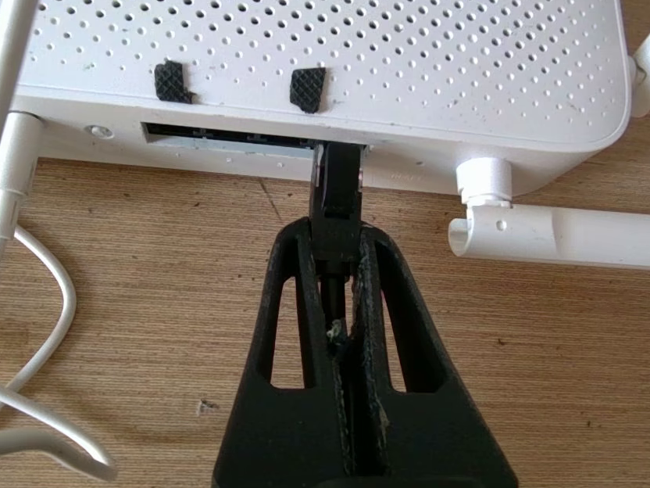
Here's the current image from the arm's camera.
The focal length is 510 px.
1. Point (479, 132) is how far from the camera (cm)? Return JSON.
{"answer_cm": 12.6}
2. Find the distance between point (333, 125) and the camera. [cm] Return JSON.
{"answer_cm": 12.0}
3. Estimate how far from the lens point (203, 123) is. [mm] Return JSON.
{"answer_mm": 119}
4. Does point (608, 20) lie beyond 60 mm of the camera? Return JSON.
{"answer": true}
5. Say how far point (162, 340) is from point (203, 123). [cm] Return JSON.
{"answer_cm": 5.9}
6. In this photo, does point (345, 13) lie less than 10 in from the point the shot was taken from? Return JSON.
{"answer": true}
